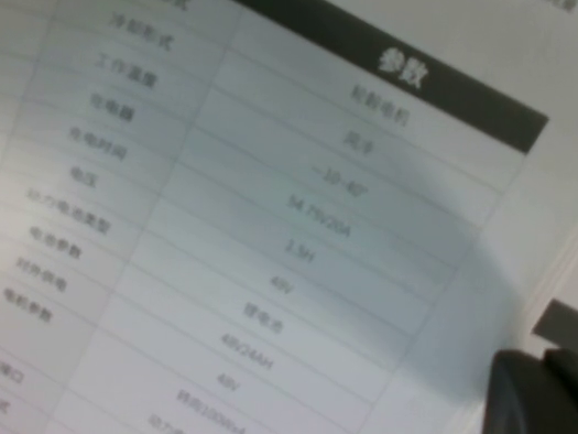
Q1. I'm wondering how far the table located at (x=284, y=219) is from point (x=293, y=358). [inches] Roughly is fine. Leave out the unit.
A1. 1

